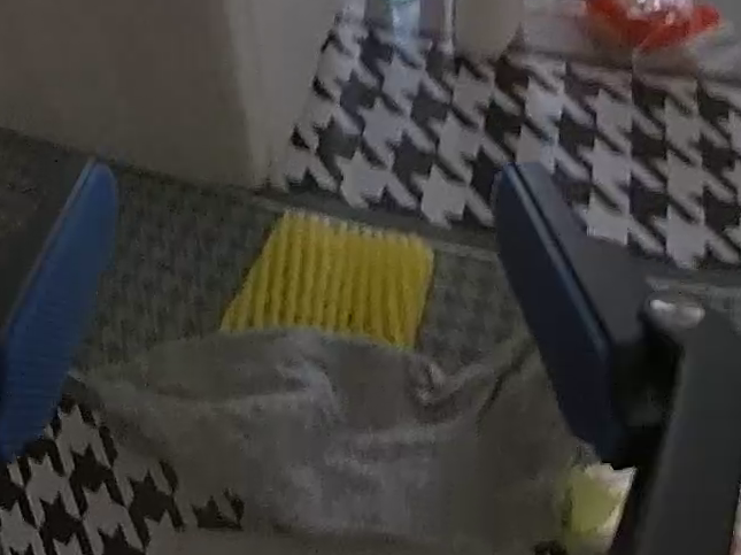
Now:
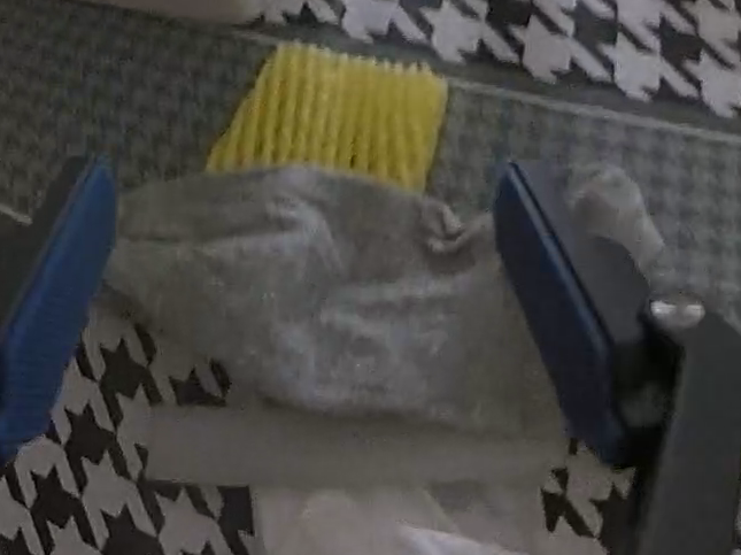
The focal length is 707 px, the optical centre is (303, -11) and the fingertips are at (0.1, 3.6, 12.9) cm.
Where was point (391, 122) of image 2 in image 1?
[384, 286]
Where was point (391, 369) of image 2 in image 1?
[384, 502]
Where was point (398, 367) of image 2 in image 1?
[390, 500]
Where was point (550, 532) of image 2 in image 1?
out of view
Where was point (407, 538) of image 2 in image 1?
out of view
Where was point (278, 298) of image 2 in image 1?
[288, 446]
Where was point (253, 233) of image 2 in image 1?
[265, 392]
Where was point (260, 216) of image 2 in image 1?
[271, 375]
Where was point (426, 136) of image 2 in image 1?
[415, 298]
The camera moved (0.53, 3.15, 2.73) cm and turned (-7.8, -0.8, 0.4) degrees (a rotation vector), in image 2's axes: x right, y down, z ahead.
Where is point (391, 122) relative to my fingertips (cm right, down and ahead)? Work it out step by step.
In image 1: (384, 286)
Lens distortion: too large to triangulate
Estimated depth ~ 22.1 cm
Right of the camera = (x - centre x) * depth / focal length = (391 - 303) * 22.1 / 707 = 2.8 cm
Down from the camera = (y - centre y) * depth / focal length = (122 - (-11)) * 22.1 / 707 = 4.2 cm
From the fingertips = (right, down, depth) - fingertips = (2.8, 4.2, 22.1) - (0.1, 3.6, 12.9) = (2.7, 0.6, 9.2) cm
Between the fingers? no
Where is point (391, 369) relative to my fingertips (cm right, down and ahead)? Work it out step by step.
In image 1: (384, 502)
Lens distortion: too large to triangulate
Estimated depth ~ 17.1 cm
Right of the camera ~ 2.4 cm
Down from the camera ~ 10.3 cm
From the fingertips = (right, down, depth) - fingertips = (2.4, 10.3, 17.1) - (0.1, 3.6, 12.9) = (2.3, 6.7, 4.2) cm
Between the fingers? no
